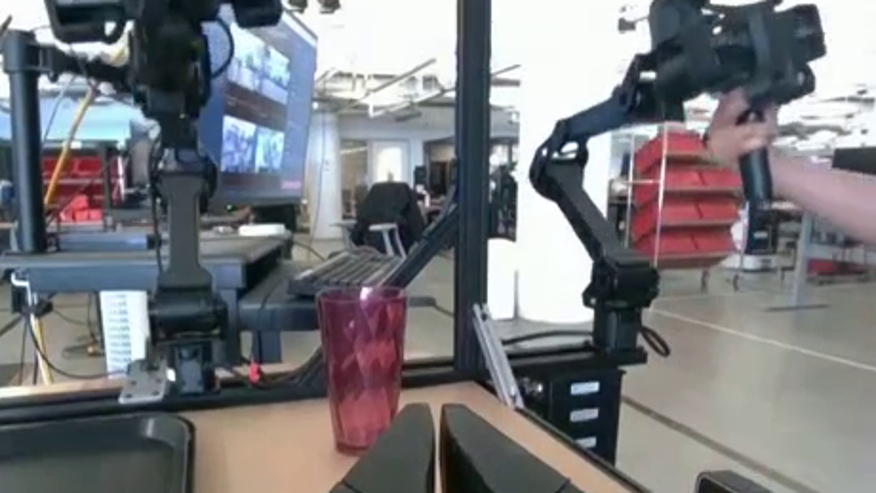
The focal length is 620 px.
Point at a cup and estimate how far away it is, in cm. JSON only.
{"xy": [362, 364], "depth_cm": 54.6}
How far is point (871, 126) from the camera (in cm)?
445.7
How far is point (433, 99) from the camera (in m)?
4.45
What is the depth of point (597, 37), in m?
3.83
